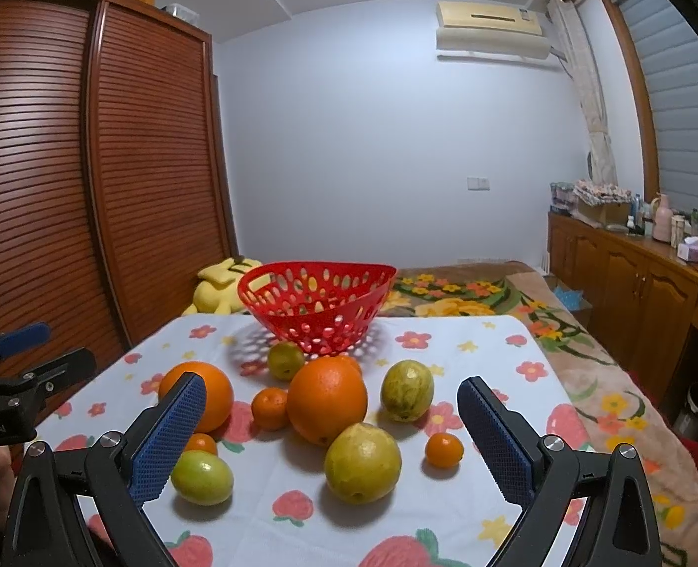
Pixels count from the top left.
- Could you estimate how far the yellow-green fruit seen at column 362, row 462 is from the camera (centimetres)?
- 19.1 centimetres.
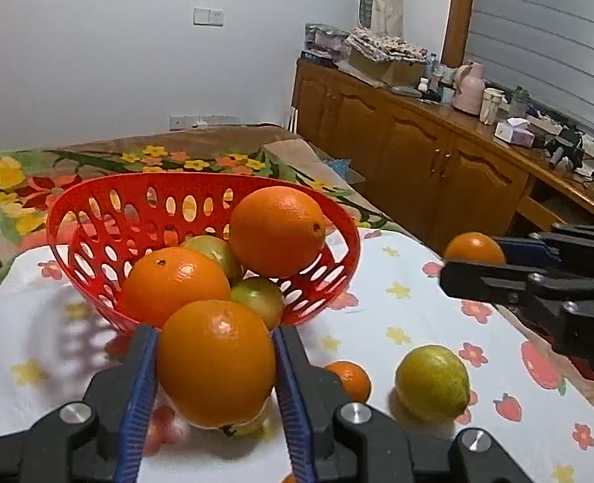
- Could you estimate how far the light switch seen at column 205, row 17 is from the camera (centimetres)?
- 188.1 centimetres.
